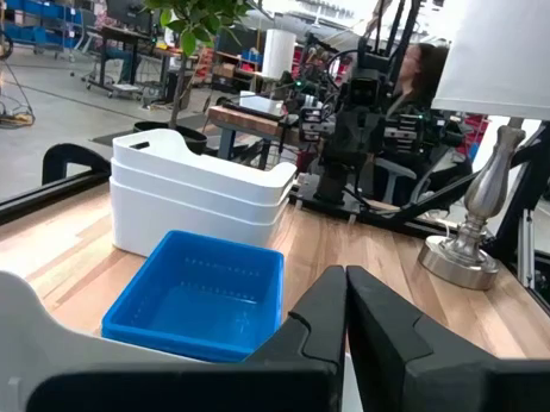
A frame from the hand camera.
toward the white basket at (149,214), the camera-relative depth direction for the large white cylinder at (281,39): closer
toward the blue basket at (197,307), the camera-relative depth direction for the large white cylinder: closer
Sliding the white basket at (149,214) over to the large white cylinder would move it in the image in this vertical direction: up.
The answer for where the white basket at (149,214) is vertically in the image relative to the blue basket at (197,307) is up.
